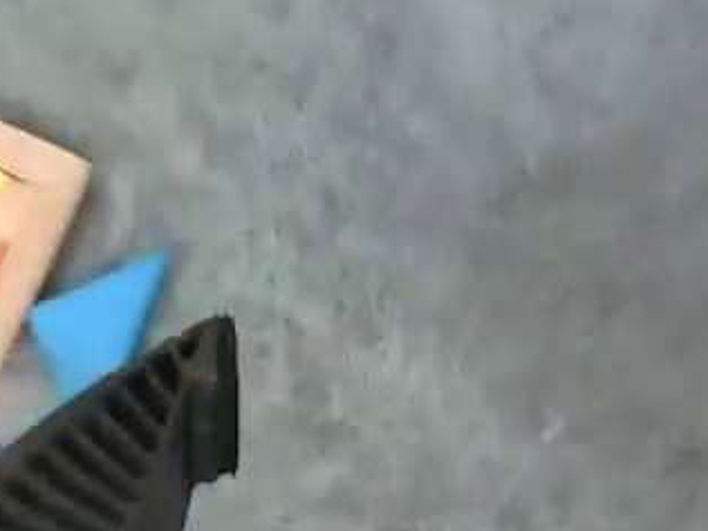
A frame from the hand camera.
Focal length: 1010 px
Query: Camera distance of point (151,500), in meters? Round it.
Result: Its depth is about 0.10 m.
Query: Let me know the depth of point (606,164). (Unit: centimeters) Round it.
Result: Looks like 26 cm.
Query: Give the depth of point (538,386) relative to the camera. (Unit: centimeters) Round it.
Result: 26 cm.
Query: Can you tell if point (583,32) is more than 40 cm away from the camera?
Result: No
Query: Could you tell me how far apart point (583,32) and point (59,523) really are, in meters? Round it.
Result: Roughly 0.20 m.
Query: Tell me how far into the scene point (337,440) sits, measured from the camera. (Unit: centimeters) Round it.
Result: 25 cm or so.
